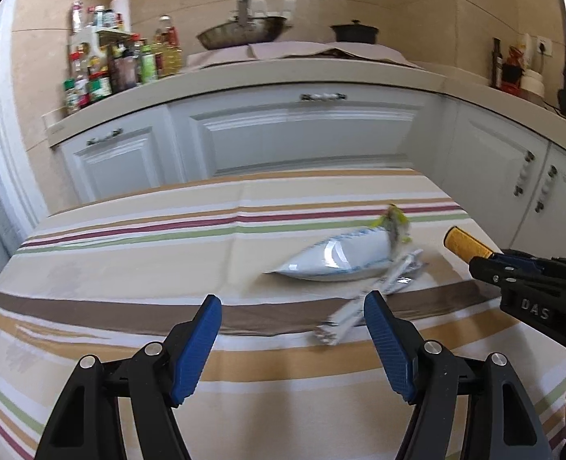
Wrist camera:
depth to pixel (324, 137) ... 64.6 centimetres
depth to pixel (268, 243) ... 24.7 centimetres
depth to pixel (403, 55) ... 84.4 centimetres
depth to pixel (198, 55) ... 60.2 centimetres
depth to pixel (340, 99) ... 56.4 centimetres
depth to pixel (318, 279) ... 19.4 centimetres
